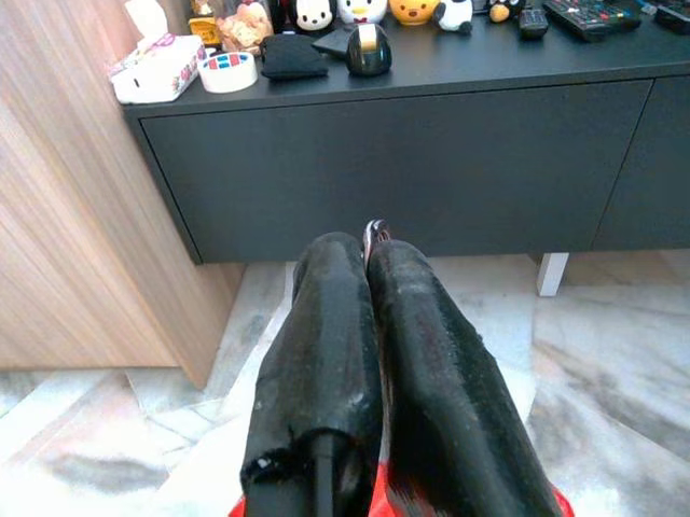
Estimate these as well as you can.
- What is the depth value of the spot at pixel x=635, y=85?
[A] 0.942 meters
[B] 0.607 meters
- [B] 0.607 meters
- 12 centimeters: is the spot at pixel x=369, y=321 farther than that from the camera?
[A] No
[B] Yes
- [A] No
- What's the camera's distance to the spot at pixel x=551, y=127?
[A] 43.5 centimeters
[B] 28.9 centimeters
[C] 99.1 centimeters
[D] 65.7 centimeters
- [D] 65.7 centimeters
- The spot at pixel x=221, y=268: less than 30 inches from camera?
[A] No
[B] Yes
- [A] No
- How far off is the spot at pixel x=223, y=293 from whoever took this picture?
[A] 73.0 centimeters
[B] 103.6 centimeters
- [B] 103.6 centimeters
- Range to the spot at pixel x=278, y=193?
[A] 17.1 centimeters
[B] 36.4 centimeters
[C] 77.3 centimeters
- [C] 77.3 centimeters
